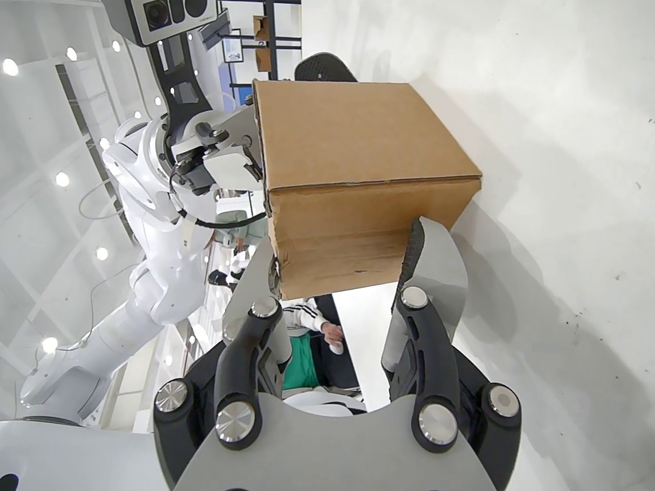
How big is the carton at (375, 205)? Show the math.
Actual span ≈ 10.2 cm
Opposite edges: (361, 83), (384, 283)
Span in the image = √((384 - 361)² + (283 - 83)²) = 201 px
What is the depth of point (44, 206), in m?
3.21
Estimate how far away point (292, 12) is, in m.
3.54
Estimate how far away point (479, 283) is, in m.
0.11
